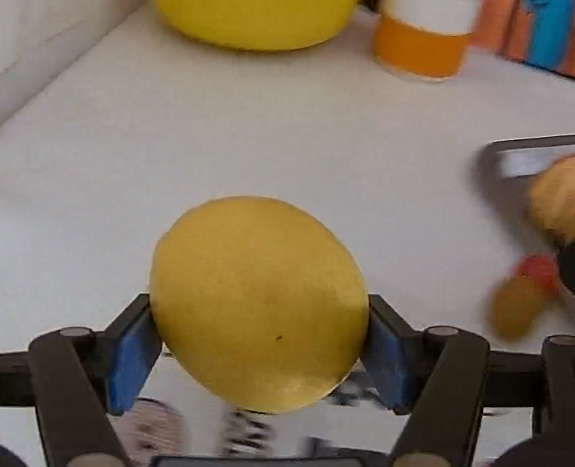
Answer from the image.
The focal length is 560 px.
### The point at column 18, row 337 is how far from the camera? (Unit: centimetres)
The camera is separated from the point at column 18, row 337 by 18.3 centimetres.

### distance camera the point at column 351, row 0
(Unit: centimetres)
The point at column 351, row 0 sits 39.4 centimetres from the camera.

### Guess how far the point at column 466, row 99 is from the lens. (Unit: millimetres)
Looking through the camera, the point at column 466, row 99 is about 408 millimetres away.

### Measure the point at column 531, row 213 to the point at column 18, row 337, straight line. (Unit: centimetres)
The distance of the point at column 531, row 213 from the point at column 18, row 337 is about 25.2 centimetres.

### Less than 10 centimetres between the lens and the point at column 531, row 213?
No.

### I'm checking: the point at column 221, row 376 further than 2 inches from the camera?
Yes.

